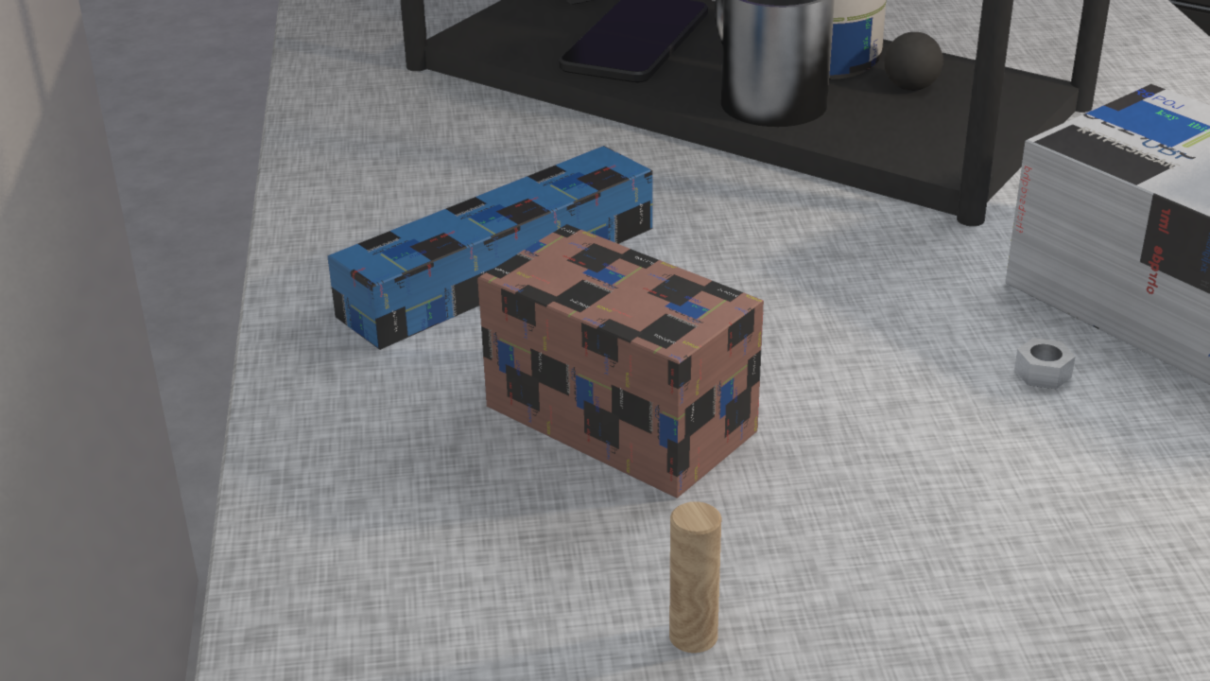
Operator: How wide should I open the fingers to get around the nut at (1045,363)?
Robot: The nut at (1045,363): about 0.029 m.
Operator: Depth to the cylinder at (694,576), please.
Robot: Around 0.652 m.
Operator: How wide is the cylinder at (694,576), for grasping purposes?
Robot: Around 0.020 m across.
